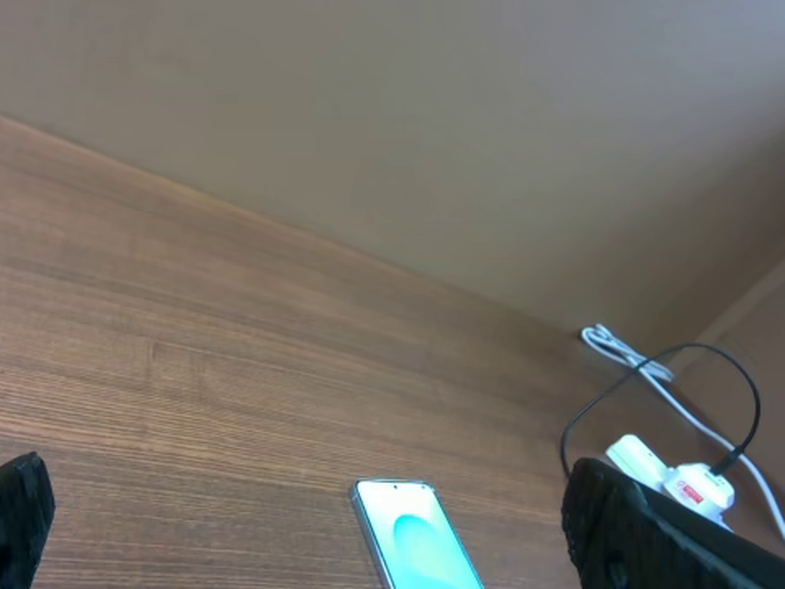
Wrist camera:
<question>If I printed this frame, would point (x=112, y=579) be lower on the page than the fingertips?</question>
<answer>Yep</answer>
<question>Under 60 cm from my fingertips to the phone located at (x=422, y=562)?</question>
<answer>Yep</answer>
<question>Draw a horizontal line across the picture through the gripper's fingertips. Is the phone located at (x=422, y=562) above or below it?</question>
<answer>Below</answer>
